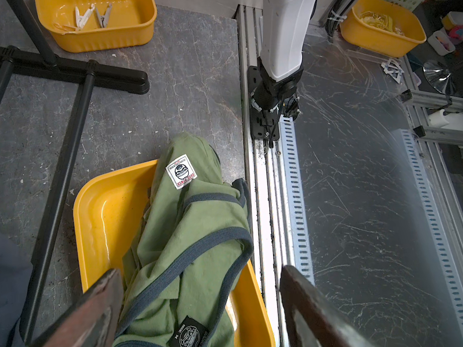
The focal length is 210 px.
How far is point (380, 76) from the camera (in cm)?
65.4
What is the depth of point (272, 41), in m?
0.348
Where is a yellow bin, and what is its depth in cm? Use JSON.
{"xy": [111, 201], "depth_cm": 39.5}
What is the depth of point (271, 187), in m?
0.474
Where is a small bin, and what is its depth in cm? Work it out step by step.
Location: (369, 37)
Edge pixels: (347, 14), (424, 41)
Span in pixels = √((424 − 347)² + (41 − 14)²) = 82 px
True span ≈ 24.3 cm
Depth = focal length × true span ÷ span in pixels = 210 × 24.3 ÷ 82 = 62.2 cm
